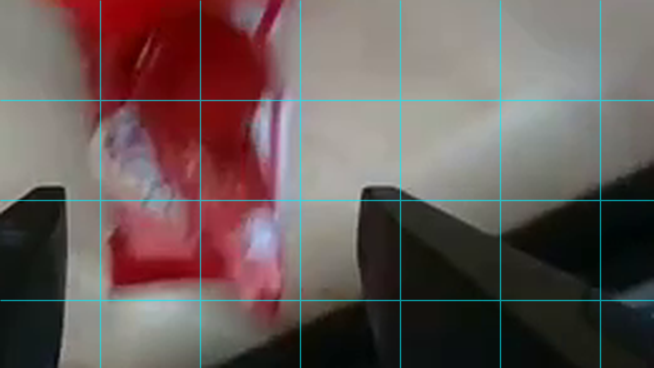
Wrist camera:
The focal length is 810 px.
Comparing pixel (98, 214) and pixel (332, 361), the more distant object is pixel (332, 361).
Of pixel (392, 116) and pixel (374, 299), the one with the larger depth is pixel (392, 116).
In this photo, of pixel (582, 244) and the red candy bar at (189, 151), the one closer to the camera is the red candy bar at (189, 151).
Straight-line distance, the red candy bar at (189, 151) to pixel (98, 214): 5.5 cm.
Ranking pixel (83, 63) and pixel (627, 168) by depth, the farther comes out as pixel (627, 168).
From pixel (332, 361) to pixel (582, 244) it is 6.6 cm.
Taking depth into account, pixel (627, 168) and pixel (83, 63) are 10.4 cm apart.
